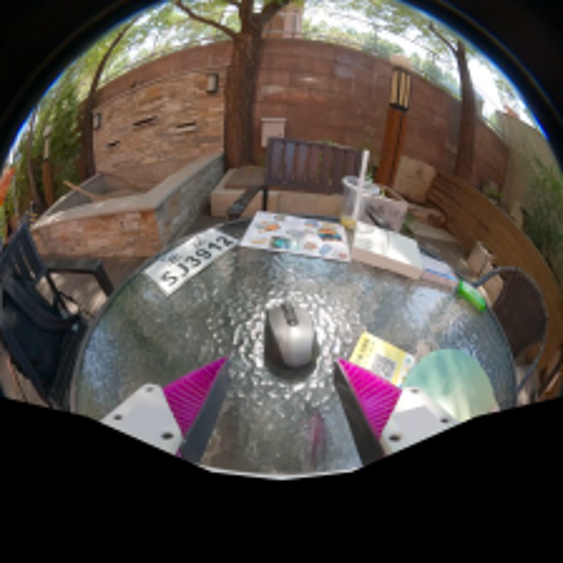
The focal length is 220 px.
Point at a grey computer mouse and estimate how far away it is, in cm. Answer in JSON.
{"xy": [290, 338], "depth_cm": 22.7}
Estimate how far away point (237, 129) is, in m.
2.313
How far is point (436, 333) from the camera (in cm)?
28.3
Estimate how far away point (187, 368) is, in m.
0.224
